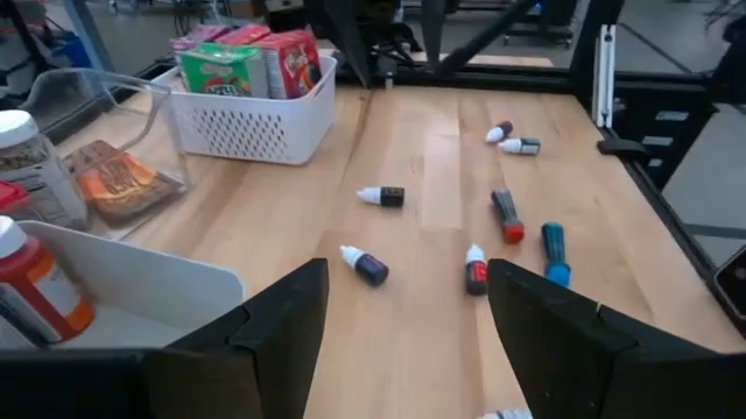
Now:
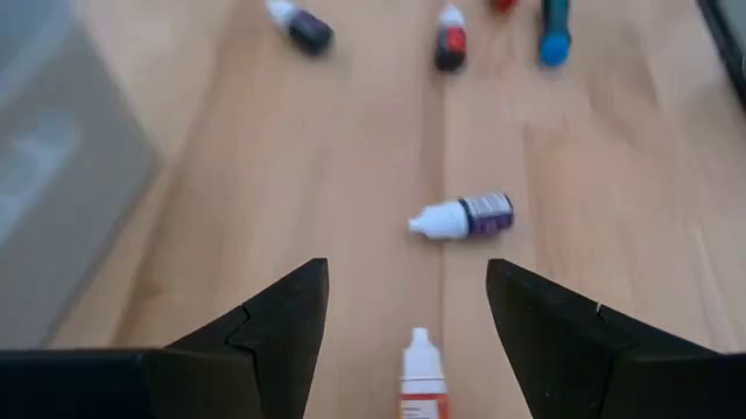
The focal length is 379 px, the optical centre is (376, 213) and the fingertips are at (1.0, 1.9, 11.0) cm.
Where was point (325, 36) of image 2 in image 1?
[383, 273]
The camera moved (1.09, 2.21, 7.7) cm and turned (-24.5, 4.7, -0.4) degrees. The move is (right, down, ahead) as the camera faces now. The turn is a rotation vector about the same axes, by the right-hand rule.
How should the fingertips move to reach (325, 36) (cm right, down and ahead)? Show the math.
Same point in image 1: (383, 273)
Lens distortion: small
With the camera's turn undone = (383, 273) rotated by (24.5, -4.7, 0.4) degrees = (351, 108)
Shift in y = 108 - 36 = 72 px
Pixels from centre = 108 - 213 = -105 px
Depth = (focal length × move down - pixels from centre × move ahead) / shift = (379 × 2.21 - (-105) × 7.7) / 72 = (837.59 - (-808.5)) / 72 = 1646.09 / 72 = 22.9 cm
Right of the camera = (x - centre x) × depth / focal length = (325 - 376) × 22.9 / 379 = -3.1 cm
Down from the camera = (y - centre y) × depth / focal length = (36 - 213) × 22.9 / 379 = -10.7 cm
Offset = (right, down, depth) - fingertips = (-3.1, -10.7, 22.9) - (1.0, 1.9, 11.0) = (-4.1, -12.6, 11.9) cm
Would the fingertips close on that exact spot? no
